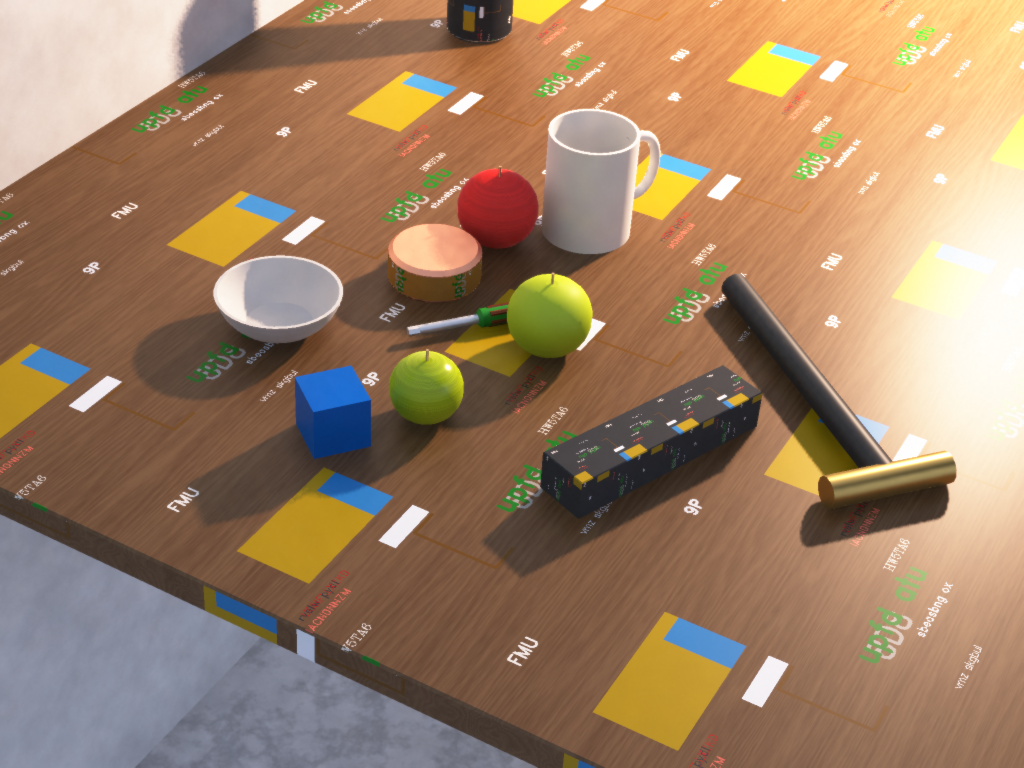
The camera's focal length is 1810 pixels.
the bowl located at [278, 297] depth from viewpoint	5.3 feet
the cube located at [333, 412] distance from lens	4.7 feet
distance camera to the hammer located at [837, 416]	4.9 feet
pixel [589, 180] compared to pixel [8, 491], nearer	pixel [8, 491]
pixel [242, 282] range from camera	5.2 feet
